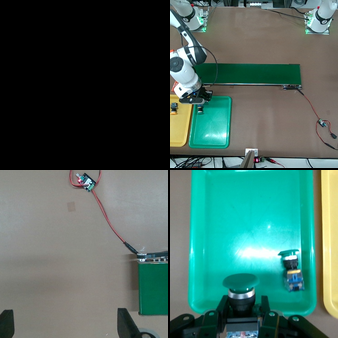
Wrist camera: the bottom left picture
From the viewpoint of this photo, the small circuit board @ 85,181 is 52.5 cm away.
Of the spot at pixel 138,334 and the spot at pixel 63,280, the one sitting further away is the spot at pixel 63,280.
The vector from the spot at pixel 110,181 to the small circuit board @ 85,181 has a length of 7.7 cm.
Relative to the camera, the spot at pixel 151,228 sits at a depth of 54.7 cm.
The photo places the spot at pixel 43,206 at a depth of 54.9 cm.
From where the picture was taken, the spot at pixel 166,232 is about 54.7 cm away.
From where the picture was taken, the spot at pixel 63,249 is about 56.7 cm away.
